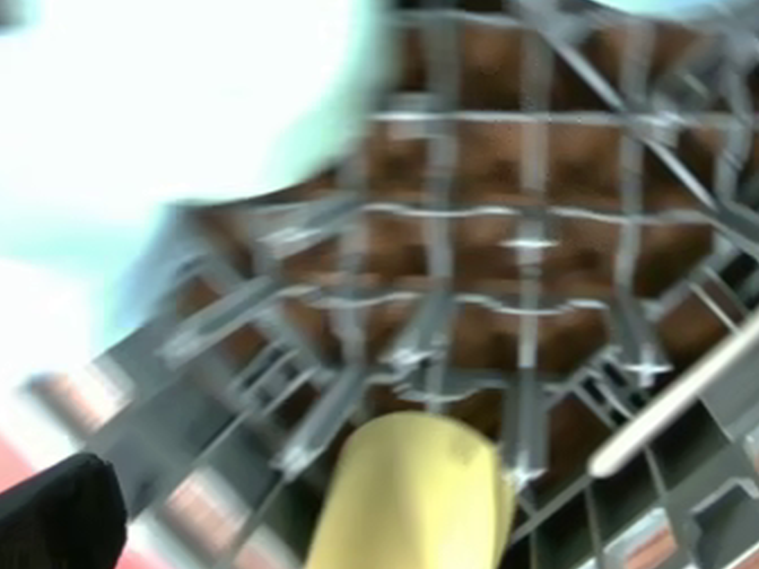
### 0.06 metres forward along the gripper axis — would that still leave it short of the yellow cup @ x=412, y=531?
Yes

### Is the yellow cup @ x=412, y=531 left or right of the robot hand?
Left

